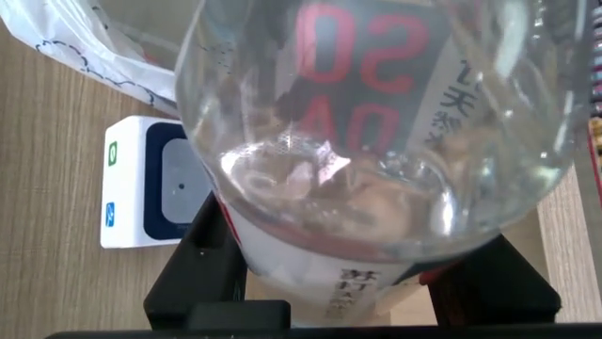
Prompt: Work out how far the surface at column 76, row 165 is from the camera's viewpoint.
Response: 23.5 cm.

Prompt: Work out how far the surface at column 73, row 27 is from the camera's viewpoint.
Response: 20.0 cm.

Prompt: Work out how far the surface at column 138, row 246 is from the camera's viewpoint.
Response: 20.5 cm.

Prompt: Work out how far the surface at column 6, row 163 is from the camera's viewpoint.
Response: 20.9 cm.

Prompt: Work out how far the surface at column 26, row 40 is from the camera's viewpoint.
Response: 22.0 cm.

